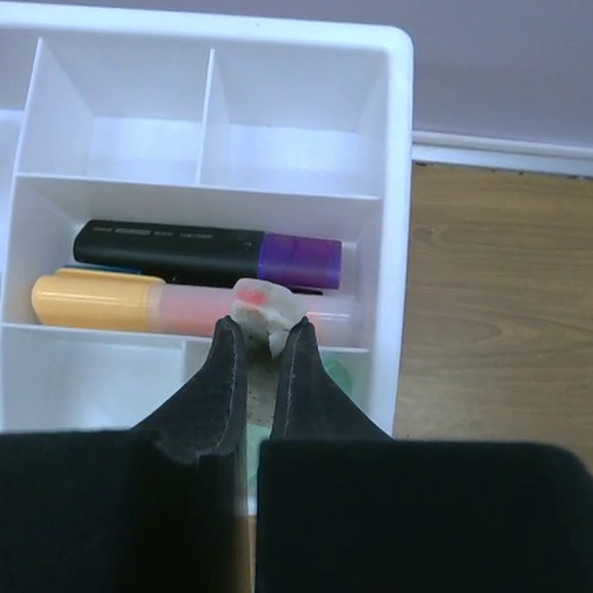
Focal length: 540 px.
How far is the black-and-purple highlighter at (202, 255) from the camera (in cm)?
20.9
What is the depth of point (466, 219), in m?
0.451
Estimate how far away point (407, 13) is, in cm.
33.7
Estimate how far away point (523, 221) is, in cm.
45.1
